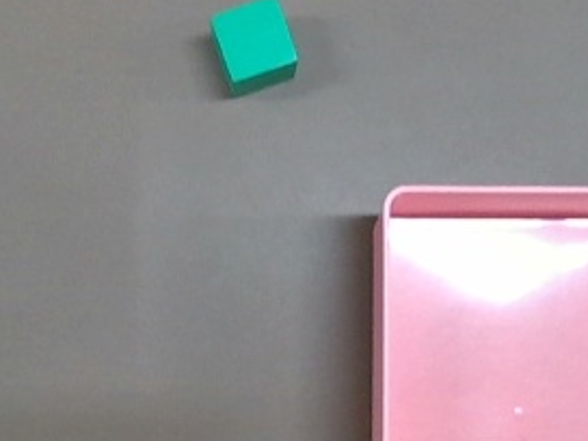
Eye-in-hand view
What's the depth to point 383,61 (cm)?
65.1 cm.
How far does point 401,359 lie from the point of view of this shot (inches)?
24.8 in.
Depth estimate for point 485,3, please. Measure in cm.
65.8 cm.
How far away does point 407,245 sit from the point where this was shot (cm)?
63.8 cm.
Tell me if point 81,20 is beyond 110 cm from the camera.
No.
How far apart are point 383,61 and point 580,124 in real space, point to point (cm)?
15.5 cm.
